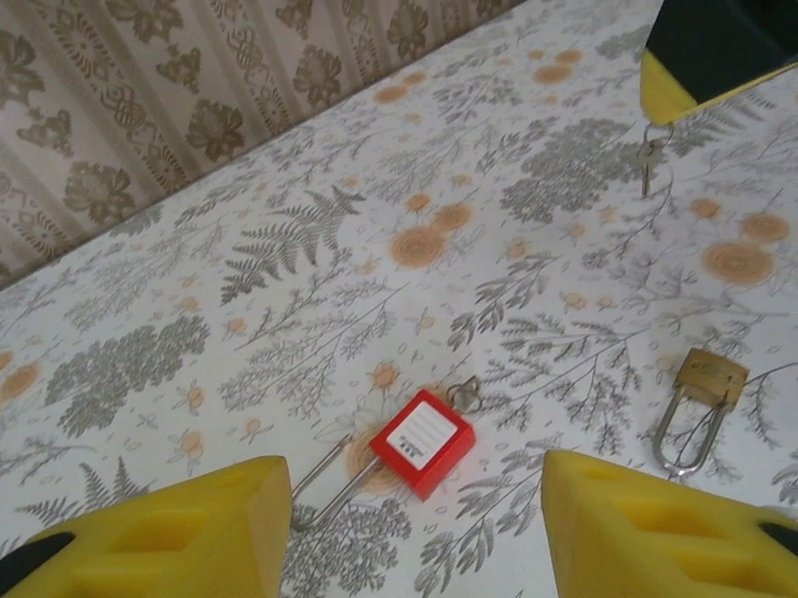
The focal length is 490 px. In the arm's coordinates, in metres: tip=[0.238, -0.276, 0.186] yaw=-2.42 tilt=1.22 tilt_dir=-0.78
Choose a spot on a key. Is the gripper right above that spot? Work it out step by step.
Key: pixel (465, 396)
Where the gripper would land: below the picture
Gap right in the picture ≈ 0.003 m
Gap up in the picture ≈ 0.113 m
Picture right, in the arm's axes = (cos(yaw), sin(yaw)) = (cos(-2.42), sin(-2.42)) = (-0.751, -0.661)
Picture up, in the arm's axes = (-sin(yaw), cos(yaw)) = (0.661, -0.751)
Move = gap right × picture right + gap up × picture up = 0.003 × (-0.751, -0.661) + 0.113 × (0.661, -0.751) = (0.072, -0.087) m
New position = tip + move = (0.238, -0.276) + (0.072, -0.087) = (0.310, -0.363) m
Length of the move = √(0.072² + (-0.087)²) = 0.113 m
Lined up (within 0.02 m)? 0.113 ≥ 0.02, so no
